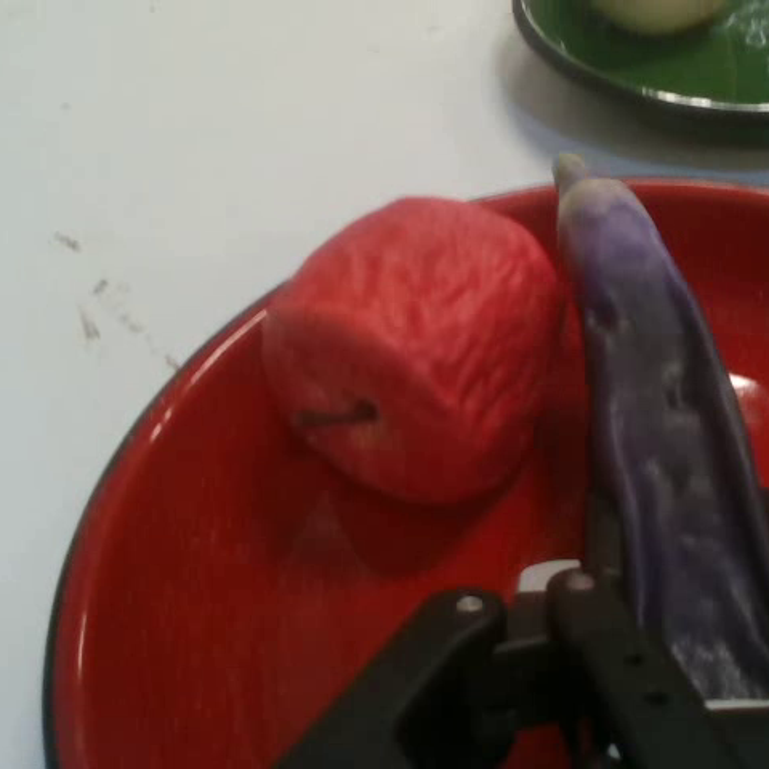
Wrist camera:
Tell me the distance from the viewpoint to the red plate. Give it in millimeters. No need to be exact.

221 mm.

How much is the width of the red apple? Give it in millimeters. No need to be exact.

69 mm.

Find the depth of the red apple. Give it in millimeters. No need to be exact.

214 mm.

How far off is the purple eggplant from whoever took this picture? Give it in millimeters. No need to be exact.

186 mm.

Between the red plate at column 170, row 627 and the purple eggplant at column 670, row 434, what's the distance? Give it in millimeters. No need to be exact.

122 mm.

